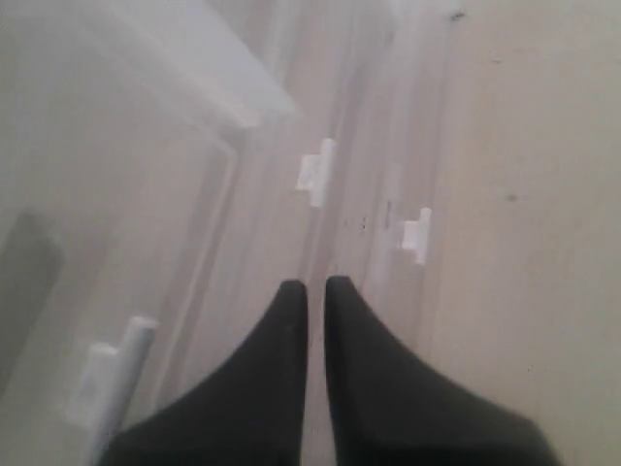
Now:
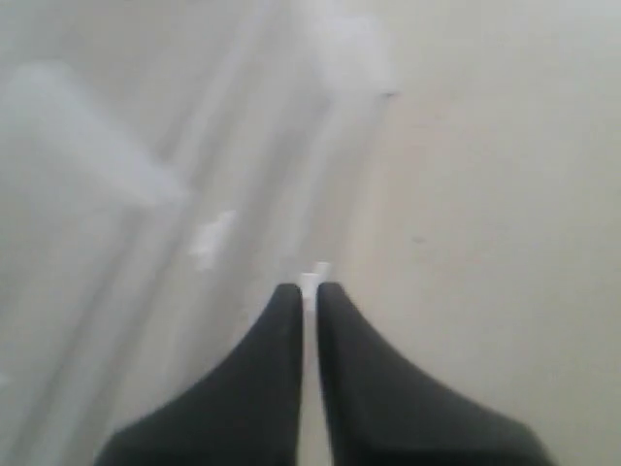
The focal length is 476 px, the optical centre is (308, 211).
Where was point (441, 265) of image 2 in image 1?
[527, 241]
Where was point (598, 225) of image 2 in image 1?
out of view
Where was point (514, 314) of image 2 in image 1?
[618, 301]
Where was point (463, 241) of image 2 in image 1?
[554, 215]
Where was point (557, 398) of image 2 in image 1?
out of view
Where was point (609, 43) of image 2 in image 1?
out of view
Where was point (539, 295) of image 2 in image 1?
out of view
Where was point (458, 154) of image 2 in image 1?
[549, 114]
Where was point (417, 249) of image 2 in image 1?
[497, 223]
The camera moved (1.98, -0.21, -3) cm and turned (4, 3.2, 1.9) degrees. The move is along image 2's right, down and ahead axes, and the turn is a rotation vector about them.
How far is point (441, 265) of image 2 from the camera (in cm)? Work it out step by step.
Match in image 1: (527, 241)
Lens distortion: small
Without the rotation = (527, 241) rotated by (-4, -3.2, -1.9) degrees = (498, 267)
Shift in x = 498 - 441 = 57 px
Pixels from centre = 498 - 308 = 190 px
Depth = (focal length × move right - pixels from centre × move ahead) / shift = (476 × 1.98 - 190 × (-3)) / 57 = (942.48 - (-570)) / 57 = 1512.48 / 57 = 26.5 cm
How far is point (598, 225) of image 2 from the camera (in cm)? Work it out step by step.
Match in image 1: out of view, so can't triangulate
Depth ≈ 24.6 cm
